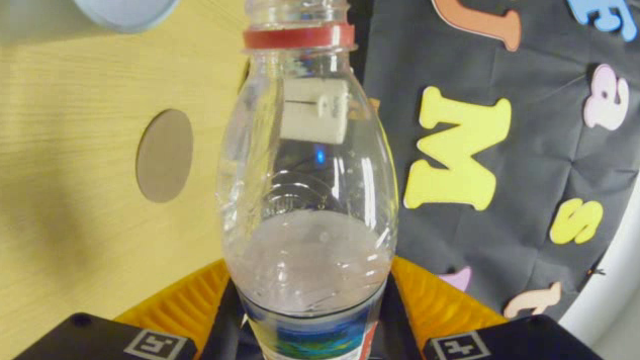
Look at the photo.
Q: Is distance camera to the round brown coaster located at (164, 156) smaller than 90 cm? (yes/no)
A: yes
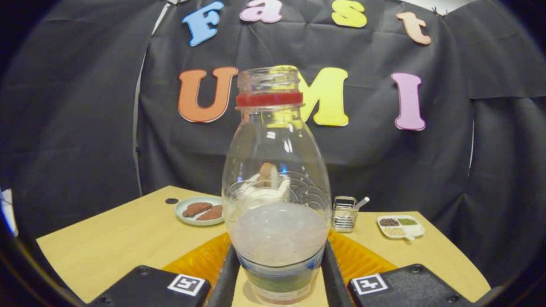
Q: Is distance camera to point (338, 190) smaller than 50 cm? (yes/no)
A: no
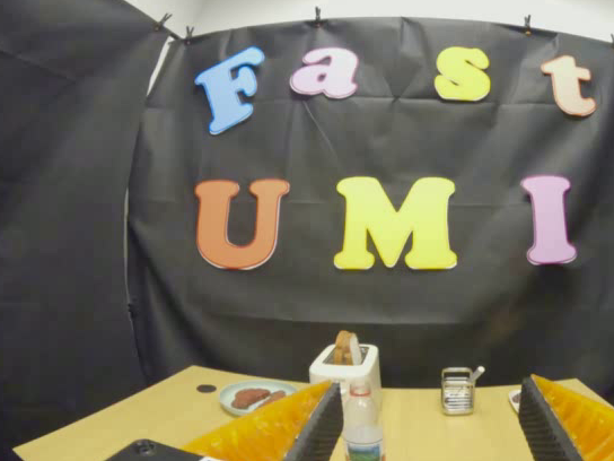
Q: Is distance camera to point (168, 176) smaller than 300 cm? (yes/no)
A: yes
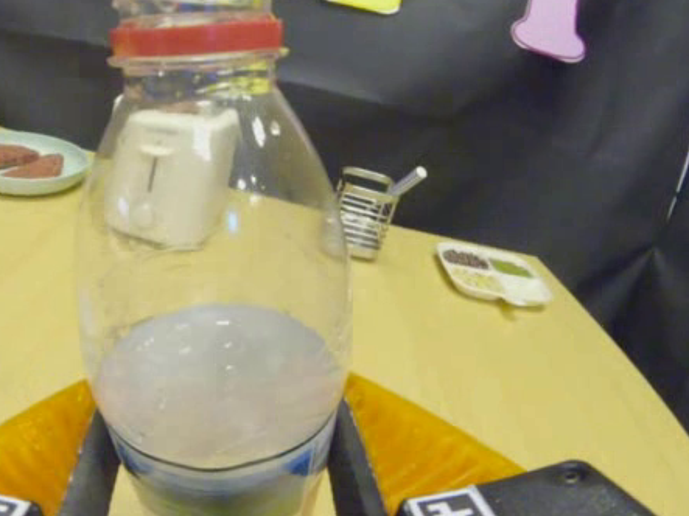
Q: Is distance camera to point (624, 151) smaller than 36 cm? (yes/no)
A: no
